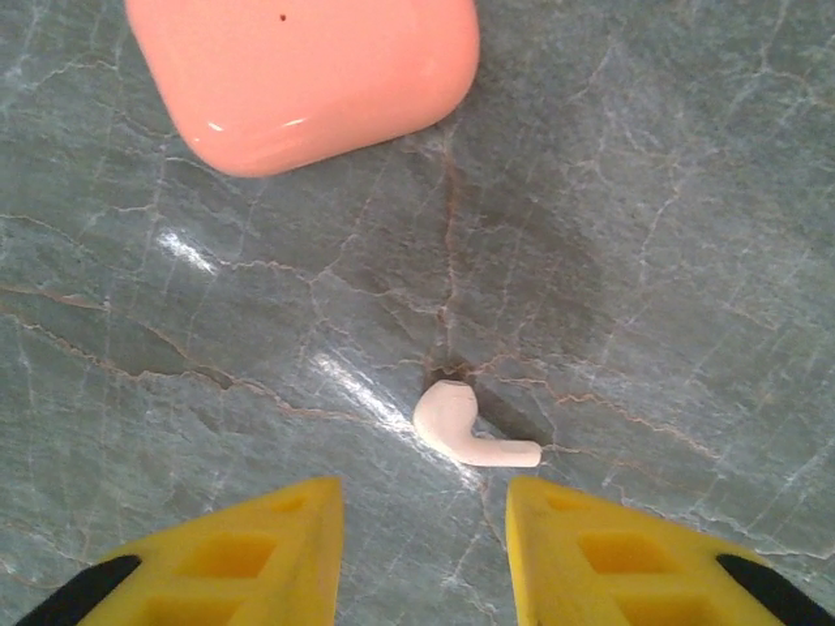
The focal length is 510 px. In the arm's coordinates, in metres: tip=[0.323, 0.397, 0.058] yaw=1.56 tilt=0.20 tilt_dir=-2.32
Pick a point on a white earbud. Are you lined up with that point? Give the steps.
White earbud: pixel (448, 407)
Going straight down, the gripper lands at: (441, 424)
Error right in the image ≈ 0.002 m
Error up in the image ≈ 0.004 m
Image right, in the arm's axes = (cos(yaw), sin(yaw)) = (cos(1.56), sin(1.56)) = (0.011, 1.000)
Image up, in the arm's axes = (-sin(yaw), cos(yaw)) = (-1.000, 0.011)
Move = error right × image right + error up × image up = 0.002 × (0.011, 1.000) + 0.004 × (-1.000, 0.011) = (-0.004, 0.002) m
New position = tip + move = (0.323, 0.397) + (-0.004, 0.002) = (0.319, 0.399) m
Distance to move = √((-0.004)² + 0.002²) = 0.004 m
Lined up (within 0.02 m)? 0.004 < 0.02, so yes
